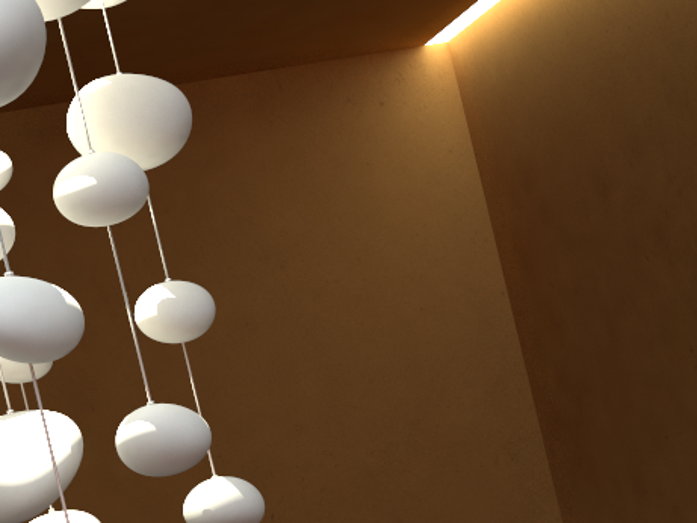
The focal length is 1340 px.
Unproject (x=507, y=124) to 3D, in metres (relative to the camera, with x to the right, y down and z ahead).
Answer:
(0.73, -0.62, 6.14)

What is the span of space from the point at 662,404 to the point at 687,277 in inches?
24.3

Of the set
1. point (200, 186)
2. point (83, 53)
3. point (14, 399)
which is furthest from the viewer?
point (200, 186)

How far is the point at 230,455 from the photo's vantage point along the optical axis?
5.98 metres

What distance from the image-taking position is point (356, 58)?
642 centimetres

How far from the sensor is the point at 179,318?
126 centimetres

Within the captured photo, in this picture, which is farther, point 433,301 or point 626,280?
point 433,301

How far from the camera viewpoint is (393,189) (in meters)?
6.39

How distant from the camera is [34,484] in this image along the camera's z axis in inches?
44.8

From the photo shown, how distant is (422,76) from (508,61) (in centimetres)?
62

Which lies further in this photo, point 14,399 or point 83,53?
point 14,399

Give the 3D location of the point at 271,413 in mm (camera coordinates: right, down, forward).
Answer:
(-349, 690, 6068)

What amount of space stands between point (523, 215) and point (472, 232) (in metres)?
0.38

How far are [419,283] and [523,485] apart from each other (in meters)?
1.10

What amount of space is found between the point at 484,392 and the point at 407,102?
4.72ft

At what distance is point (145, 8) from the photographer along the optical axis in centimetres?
485

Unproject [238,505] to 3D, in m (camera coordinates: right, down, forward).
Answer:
(-0.10, 0.23, 1.25)

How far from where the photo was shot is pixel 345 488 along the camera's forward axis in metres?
6.12

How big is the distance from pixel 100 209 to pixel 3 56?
222 mm

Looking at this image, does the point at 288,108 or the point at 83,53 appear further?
the point at 288,108

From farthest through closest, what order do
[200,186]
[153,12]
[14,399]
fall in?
[200,186] > [14,399] > [153,12]

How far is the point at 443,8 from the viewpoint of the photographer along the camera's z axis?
5.88 meters

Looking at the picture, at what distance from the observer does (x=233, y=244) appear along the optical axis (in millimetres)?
6122
